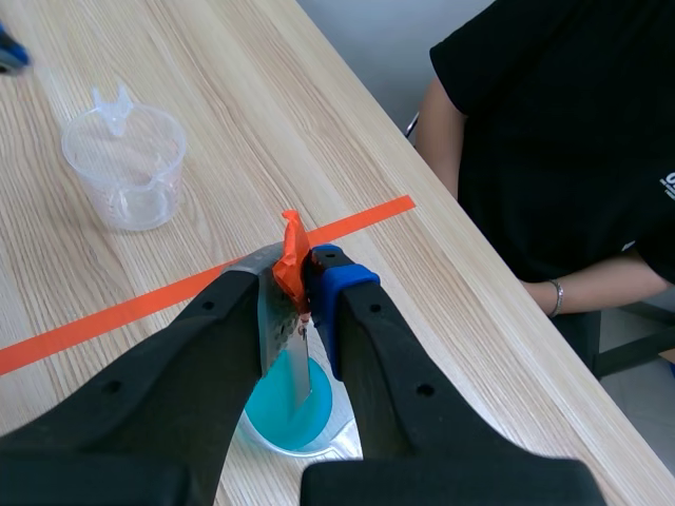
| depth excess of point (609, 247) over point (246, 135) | 16 cm |
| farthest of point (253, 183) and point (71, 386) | point (253, 183) |
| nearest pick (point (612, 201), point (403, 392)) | point (403, 392) |
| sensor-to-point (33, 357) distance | 32 cm |
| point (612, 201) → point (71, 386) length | 69 cm |
